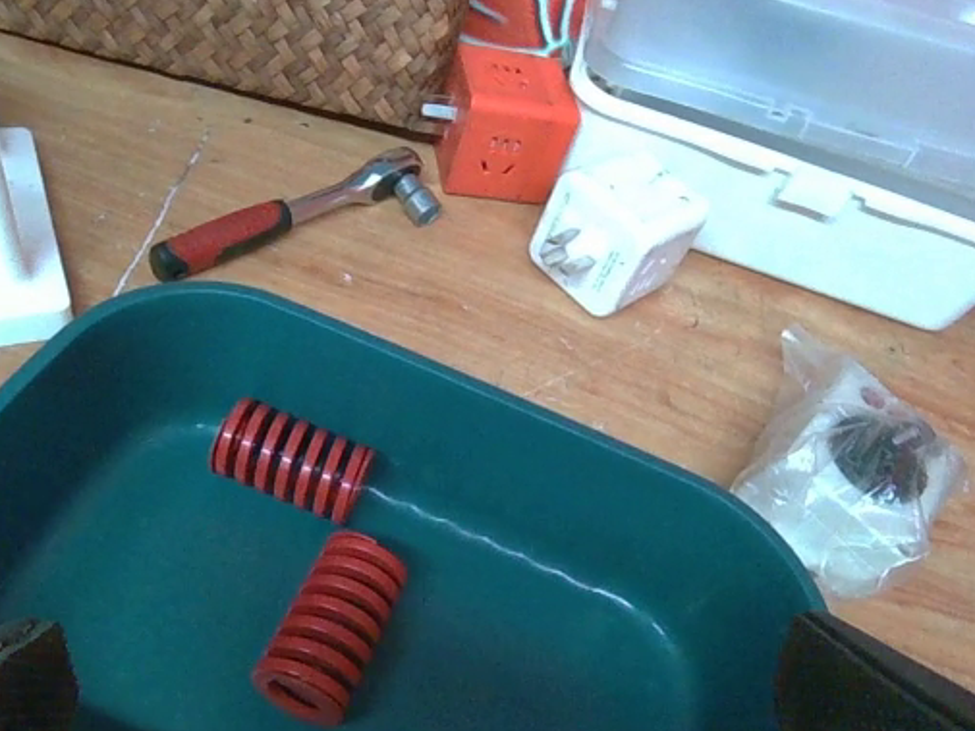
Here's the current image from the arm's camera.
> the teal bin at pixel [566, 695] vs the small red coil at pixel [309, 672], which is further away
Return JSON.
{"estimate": "teal bin"}
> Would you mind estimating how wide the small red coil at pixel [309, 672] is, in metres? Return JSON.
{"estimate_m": 0.028}
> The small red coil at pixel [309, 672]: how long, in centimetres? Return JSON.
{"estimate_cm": 5.5}
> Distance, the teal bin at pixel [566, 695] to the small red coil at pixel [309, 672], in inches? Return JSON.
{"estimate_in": 3.6}
